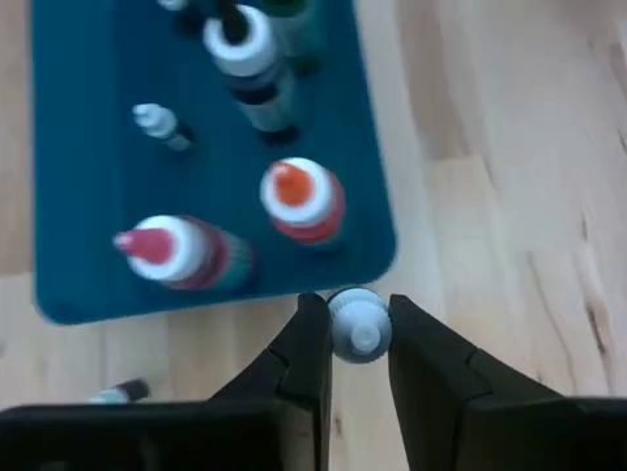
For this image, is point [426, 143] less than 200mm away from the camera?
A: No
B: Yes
A
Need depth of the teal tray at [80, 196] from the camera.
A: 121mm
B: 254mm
B
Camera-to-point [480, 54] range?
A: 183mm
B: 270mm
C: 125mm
B
